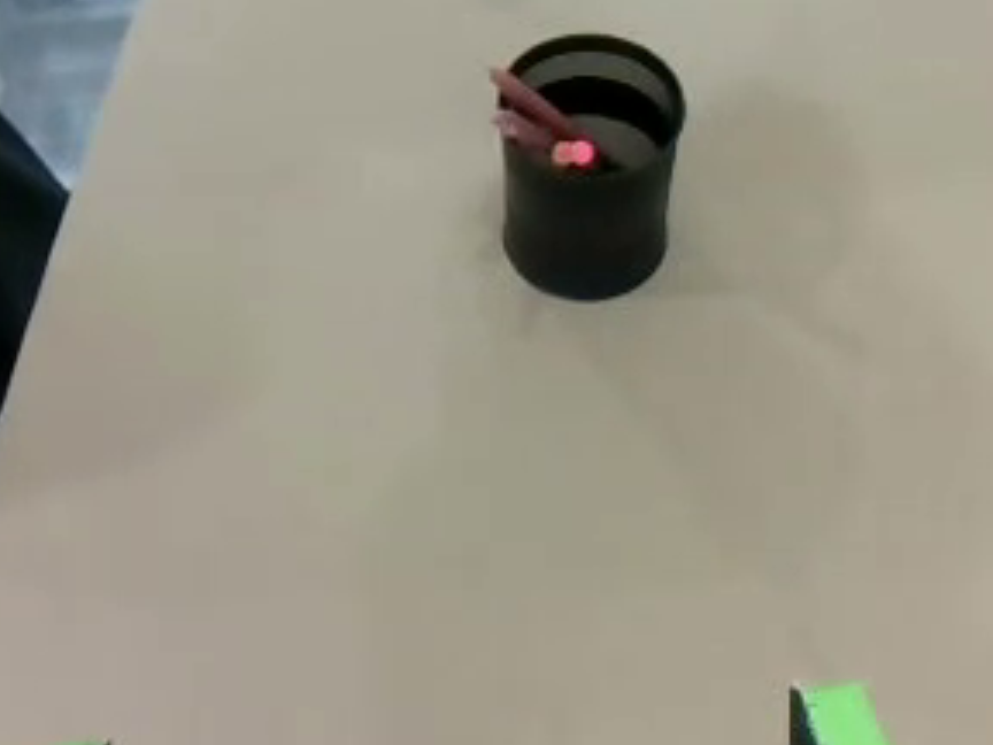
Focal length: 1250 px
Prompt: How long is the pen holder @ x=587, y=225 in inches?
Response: 4.9in

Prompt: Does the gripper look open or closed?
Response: Open, with its tips far apart

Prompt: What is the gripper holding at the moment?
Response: Nothing that can be seen

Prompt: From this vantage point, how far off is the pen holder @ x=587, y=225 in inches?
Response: 21.5in

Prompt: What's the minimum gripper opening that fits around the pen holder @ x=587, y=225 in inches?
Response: 2.9in

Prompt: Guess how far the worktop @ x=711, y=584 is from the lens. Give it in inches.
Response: 20.9in

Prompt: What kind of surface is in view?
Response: It is a plain, light beige or greyish tabletop.

